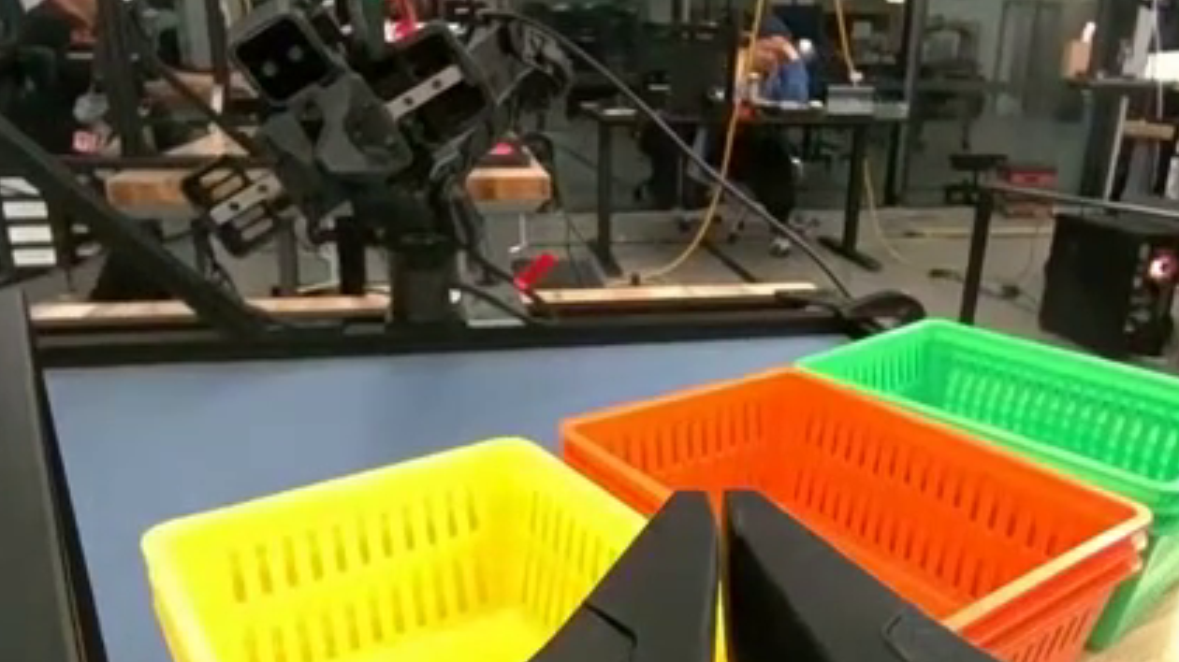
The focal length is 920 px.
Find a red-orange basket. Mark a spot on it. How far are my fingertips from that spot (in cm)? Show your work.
Where the fingertips would meet: at (739, 548), depth ≈ 10.9 cm
Red-orange basket: at (1000, 542), depth ≈ 30.6 cm
Forward = object depth − fingertip depth = 30.6 − 10.9 = 19.7 cm
Right of the fingertips ≈ 10.7 cm
Down from the fingertips ≈ 3.2 cm
Straight-line distance = √(forward² + right² + down²) = √(19.7² + 10.7² + 3.2²) = 22.6 cm
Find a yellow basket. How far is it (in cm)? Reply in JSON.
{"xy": [363, 596], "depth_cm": 28.3}
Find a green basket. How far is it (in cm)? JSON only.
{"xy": [1163, 436], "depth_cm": 36.4}
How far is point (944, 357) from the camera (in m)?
0.438
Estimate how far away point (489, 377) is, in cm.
67.8
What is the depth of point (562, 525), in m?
0.280
